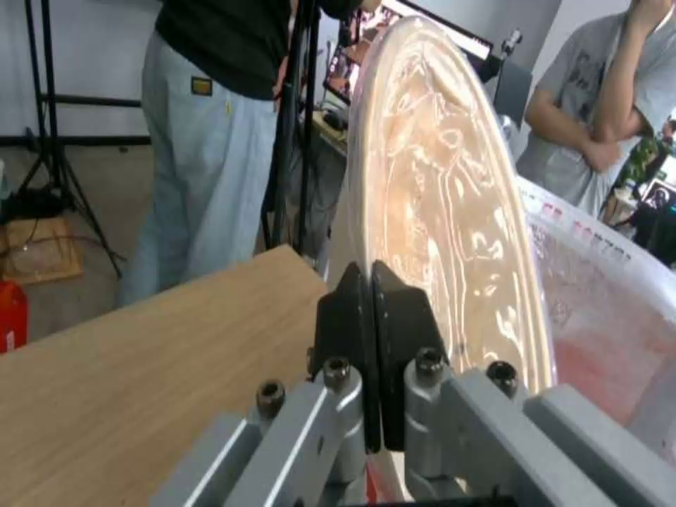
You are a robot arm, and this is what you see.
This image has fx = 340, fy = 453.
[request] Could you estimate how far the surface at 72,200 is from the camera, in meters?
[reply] 1.647 m.
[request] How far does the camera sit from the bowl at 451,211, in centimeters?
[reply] 21.7 cm.
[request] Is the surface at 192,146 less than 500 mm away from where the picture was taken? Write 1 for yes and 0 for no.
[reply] 0
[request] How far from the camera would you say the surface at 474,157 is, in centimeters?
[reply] 22.1 cm.
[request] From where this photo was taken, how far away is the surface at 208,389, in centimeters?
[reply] 43.1 cm.
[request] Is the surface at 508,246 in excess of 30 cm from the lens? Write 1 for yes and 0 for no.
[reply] 0
